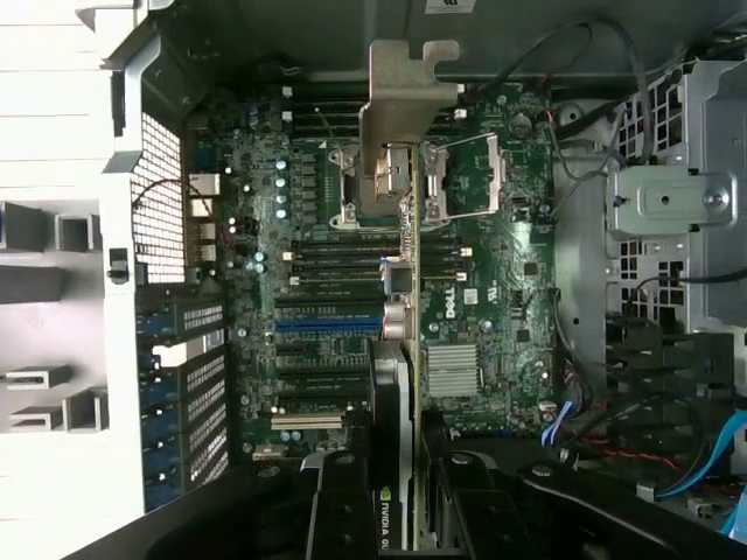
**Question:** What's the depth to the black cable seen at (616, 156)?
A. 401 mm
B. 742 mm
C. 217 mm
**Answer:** A

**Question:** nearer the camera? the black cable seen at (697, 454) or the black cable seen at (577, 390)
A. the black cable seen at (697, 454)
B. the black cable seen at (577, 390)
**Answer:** A

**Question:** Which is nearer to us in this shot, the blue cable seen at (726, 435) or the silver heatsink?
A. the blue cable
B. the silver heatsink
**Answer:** A

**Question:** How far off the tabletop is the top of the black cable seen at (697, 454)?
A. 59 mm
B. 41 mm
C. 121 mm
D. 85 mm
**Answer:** C

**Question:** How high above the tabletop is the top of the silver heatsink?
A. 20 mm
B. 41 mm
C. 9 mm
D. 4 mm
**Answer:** A

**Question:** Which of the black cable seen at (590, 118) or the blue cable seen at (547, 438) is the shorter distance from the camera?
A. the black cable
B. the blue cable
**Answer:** B

